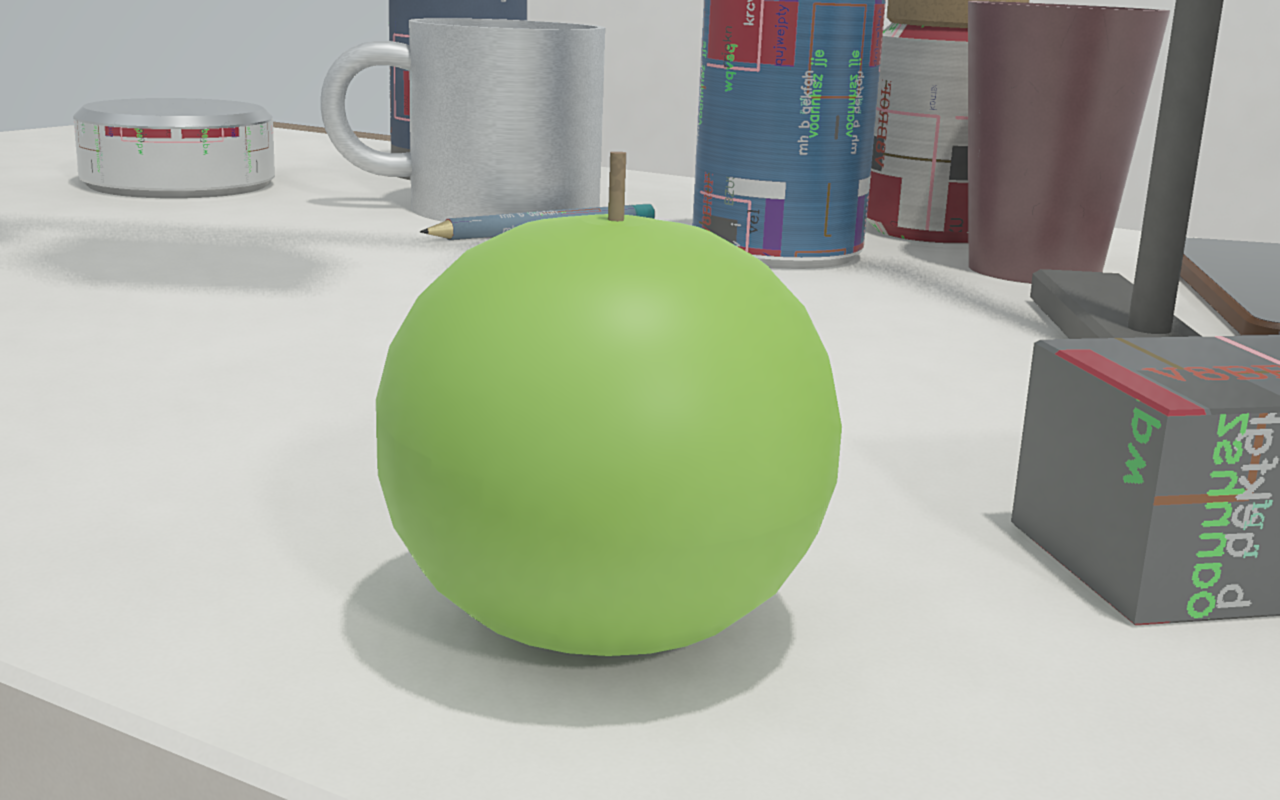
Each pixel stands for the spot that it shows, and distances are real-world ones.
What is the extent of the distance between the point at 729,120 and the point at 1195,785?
0.347 m

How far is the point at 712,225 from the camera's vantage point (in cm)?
51.4

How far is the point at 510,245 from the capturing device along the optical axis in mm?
204

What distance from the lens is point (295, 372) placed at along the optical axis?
1.181 feet

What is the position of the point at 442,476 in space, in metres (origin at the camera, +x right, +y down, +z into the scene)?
(-0.027, 0.011, 0.192)

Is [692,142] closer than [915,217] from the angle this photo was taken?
No

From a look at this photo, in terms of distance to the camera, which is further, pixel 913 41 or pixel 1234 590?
pixel 913 41

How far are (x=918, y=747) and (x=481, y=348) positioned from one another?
3.28 inches

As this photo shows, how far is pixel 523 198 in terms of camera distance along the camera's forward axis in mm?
564

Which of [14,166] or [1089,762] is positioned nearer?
[1089,762]

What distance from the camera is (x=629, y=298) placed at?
0.622 ft

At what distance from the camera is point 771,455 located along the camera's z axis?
192 millimetres

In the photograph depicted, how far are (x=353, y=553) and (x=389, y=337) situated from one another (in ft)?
0.498

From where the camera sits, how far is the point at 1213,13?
1.184 feet

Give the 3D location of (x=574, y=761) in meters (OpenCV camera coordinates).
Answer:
(-0.009, 0.049, 0.190)

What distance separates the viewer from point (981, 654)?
225 millimetres

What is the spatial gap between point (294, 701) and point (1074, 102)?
366mm
